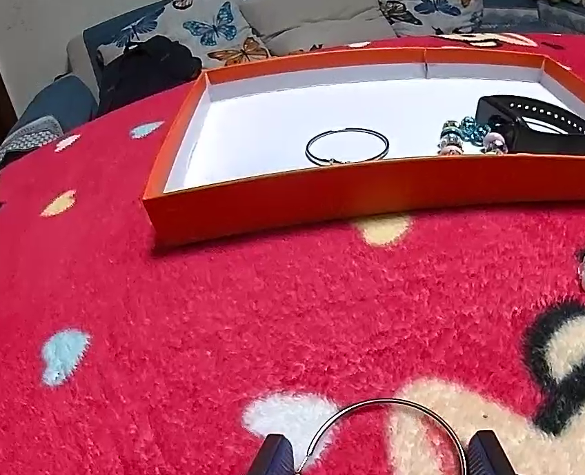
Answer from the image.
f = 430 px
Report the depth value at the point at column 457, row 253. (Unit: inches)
7.0 inches
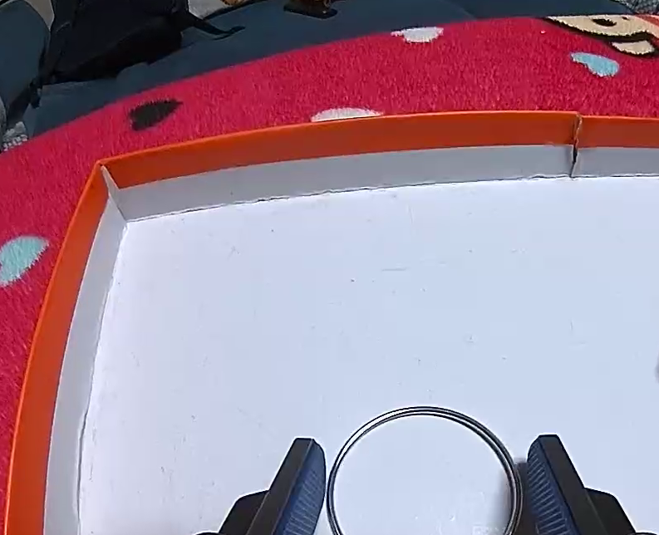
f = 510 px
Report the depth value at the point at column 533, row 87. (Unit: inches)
9.8 inches
